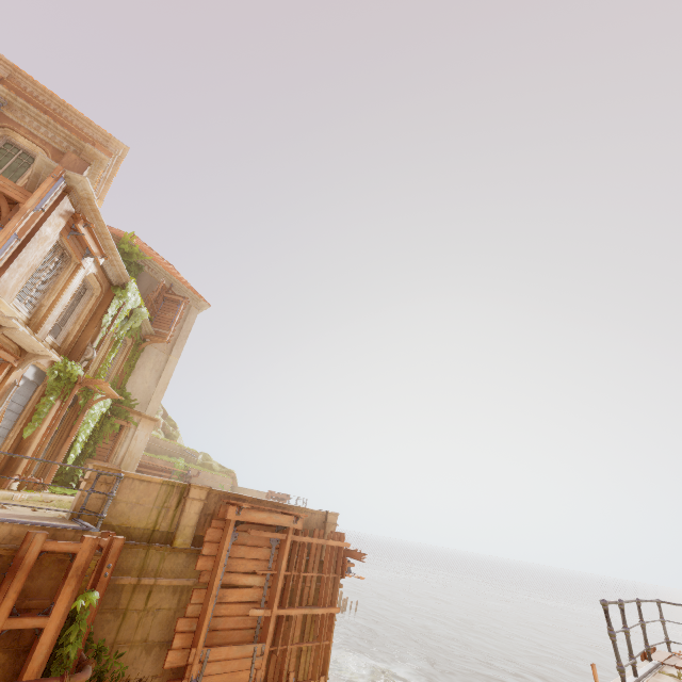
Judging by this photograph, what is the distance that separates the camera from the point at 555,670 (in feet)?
103

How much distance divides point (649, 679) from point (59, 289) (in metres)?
17.9

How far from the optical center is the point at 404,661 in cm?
2708

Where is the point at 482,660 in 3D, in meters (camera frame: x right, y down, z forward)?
(12.71, 28.74, 30.70)

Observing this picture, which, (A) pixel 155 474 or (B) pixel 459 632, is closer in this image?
(A) pixel 155 474

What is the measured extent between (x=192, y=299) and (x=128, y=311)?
7.03m

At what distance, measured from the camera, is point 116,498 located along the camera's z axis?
8.10 m

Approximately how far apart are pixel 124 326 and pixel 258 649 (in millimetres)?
14973

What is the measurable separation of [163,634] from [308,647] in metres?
4.66

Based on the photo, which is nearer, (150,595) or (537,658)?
(150,595)

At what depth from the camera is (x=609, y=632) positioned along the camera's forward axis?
4848mm

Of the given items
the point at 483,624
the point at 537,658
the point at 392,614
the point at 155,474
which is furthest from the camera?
the point at 483,624

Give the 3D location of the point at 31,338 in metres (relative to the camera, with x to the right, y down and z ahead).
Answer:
(-9.31, -0.08, 10.26)

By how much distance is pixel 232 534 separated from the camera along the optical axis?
9531 millimetres

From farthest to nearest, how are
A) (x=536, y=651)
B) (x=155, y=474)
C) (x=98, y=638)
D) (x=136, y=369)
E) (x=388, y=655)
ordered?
1. (x=536, y=651)
2. (x=388, y=655)
3. (x=155, y=474)
4. (x=136, y=369)
5. (x=98, y=638)

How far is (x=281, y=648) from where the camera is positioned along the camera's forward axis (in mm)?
9633

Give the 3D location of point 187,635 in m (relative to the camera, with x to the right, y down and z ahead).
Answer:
(-3.71, 7.11, 8.23)

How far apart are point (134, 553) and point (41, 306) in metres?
9.01

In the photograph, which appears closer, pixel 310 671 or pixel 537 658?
pixel 310 671

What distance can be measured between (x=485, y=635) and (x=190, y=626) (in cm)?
4668

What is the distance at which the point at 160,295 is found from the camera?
21.1 meters

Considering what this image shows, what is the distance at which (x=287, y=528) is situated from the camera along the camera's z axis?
10273mm

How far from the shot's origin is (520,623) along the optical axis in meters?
50.7
